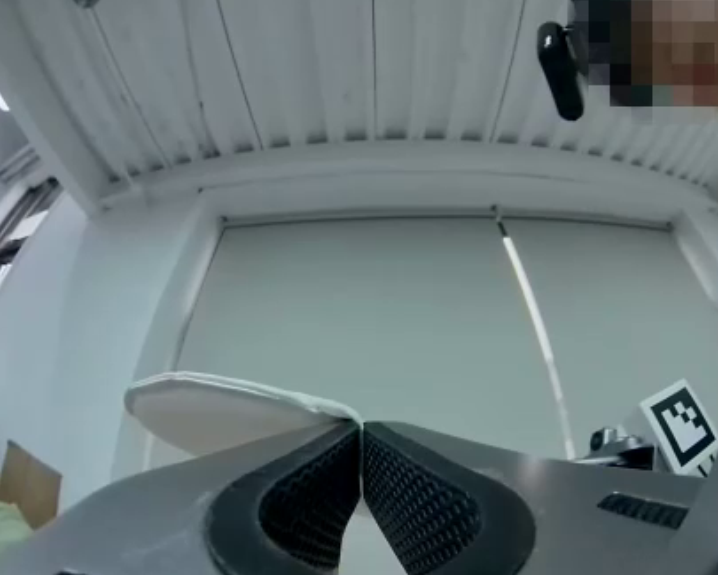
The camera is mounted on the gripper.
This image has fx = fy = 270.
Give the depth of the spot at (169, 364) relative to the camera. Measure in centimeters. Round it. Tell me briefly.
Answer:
103 centimeters or so.
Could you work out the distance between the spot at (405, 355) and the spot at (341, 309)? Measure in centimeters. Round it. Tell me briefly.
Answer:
About 34 centimeters.
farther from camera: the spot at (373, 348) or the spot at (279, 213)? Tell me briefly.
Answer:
The spot at (279, 213) lies farther out.
